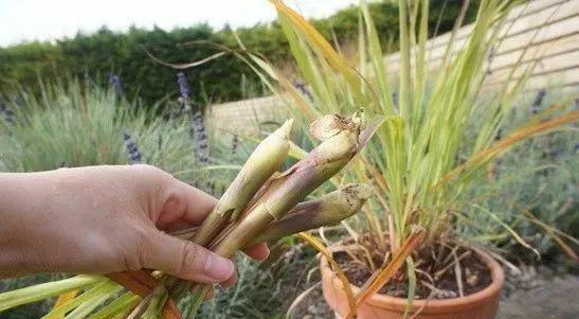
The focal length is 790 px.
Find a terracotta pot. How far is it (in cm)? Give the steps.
Position in the image: (427, 308)
Endpoints: (325, 298), (499, 296)
Size in the image = √((499 − 325)² + (298 − 296)²) = 174 px
Physical size ≈ 29.2 cm
Distance = focal length × physical size / size in the image = 790 × 29.2 / 174 = 132.6 cm
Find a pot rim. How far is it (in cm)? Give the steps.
Position in the image: (436, 302)
Endpoints: (335, 287), (502, 287)
Size in the image = 502 − 335 = 167 px
Physical size ≈ 27.8 cm
Distance = focal length × physical size / size in the image = 790 × 27.8 / 167 = 131.5 cm
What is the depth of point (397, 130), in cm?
123.6
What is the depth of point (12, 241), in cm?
91.5
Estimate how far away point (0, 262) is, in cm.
92.3
